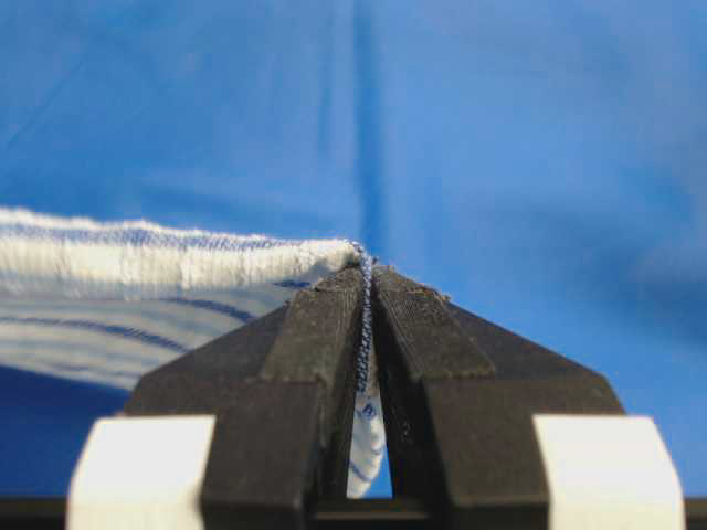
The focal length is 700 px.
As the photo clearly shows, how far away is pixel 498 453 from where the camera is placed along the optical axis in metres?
0.07

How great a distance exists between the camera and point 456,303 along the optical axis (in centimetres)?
31.8

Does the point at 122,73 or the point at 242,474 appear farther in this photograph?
the point at 122,73

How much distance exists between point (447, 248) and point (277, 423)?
263 millimetres

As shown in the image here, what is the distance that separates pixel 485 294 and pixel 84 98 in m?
0.21

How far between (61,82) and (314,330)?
0.28 metres

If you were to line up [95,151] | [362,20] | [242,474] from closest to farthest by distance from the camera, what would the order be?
1. [242,474]
2. [95,151]
3. [362,20]

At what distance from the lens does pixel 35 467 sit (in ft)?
0.84

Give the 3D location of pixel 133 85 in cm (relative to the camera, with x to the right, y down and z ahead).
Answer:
(-9.9, -8.3, 33.4)

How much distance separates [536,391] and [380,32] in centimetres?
33.0

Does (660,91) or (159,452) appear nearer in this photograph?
(159,452)

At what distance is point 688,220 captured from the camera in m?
0.36

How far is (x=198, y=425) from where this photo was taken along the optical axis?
7.3 centimetres

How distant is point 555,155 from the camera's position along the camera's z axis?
1.196 ft

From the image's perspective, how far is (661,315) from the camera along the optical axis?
33.6 centimetres

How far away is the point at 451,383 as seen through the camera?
0.08 m

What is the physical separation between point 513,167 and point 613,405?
295 millimetres

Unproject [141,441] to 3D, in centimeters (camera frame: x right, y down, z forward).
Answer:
(-2.0, 1.8, 7.1)

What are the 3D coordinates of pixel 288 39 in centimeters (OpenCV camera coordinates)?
(-2.7, -11.5, 36.3)

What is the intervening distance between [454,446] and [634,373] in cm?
28.2

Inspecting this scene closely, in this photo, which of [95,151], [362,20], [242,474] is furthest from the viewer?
[362,20]

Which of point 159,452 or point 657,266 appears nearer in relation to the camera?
point 159,452

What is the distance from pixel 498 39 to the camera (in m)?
0.39
